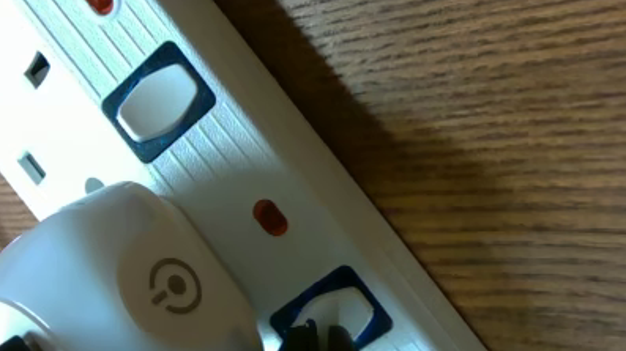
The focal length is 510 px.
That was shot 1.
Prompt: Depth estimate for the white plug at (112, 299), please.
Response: From where the picture was taken, the white plug at (112, 299) is about 8.1 cm away.

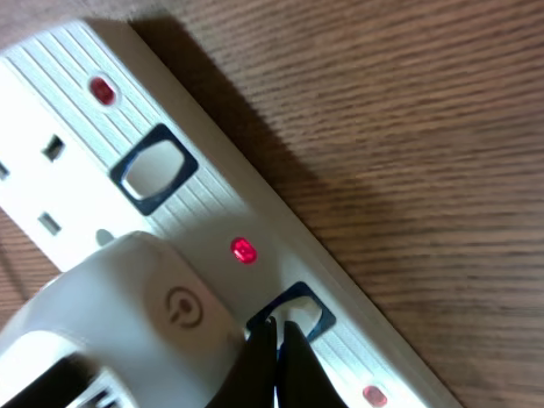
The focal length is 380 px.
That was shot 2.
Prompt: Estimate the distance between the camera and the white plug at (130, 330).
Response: The photo places the white plug at (130, 330) at a depth of 7.7 cm.

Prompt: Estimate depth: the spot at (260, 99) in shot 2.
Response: From the lens, the spot at (260, 99) in shot 2 is about 10.2 cm away.

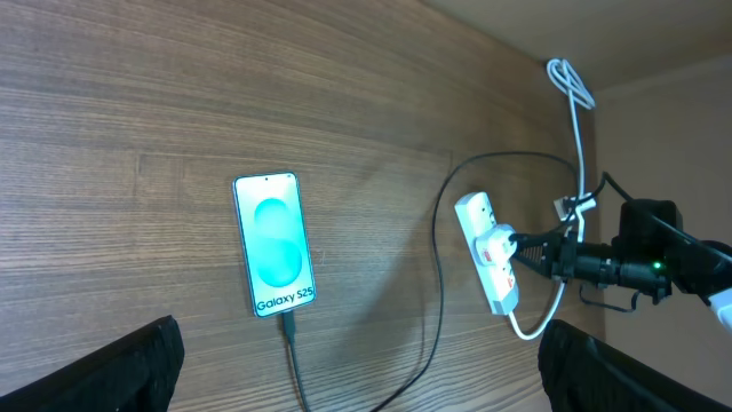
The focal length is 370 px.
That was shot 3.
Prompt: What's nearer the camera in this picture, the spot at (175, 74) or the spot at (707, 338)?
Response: Looking at the spot at (175, 74) and the spot at (707, 338), the camera sits closer to the spot at (175, 74).

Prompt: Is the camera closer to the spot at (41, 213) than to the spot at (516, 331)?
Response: Yep

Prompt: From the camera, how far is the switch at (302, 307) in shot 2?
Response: By my estimate, the switch at (302, 307) in shot 2 is 10.2 cm from the camera.

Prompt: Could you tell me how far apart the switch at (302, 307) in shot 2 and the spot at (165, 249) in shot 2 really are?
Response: The distance separating the switch at (302, 307) in shot 2 and the spot at (165, 249) in shot 2 is roughly 3.9 cm.

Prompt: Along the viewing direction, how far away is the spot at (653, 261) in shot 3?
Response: Relative to the camera, the spot at (653, 261) in shot 3 sits at a depth of 47.8 cm.

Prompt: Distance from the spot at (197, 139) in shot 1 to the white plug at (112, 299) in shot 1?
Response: From the white plug at (112, 299) in shot 1 to the spot at (197, 139) in shot 1 it is 3.3 cm.

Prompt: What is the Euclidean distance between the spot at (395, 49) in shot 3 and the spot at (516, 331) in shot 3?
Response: The spot at (395, 49) in shot 3 and the spot at (516, 331) in shot 3 are 50.0 cm apart.

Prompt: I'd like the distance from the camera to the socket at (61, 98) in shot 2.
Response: From where the picture was taken, the socket at (61, 98) in shot 2 is about 9.6 cm away.

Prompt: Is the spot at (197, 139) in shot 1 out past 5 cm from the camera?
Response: Yep

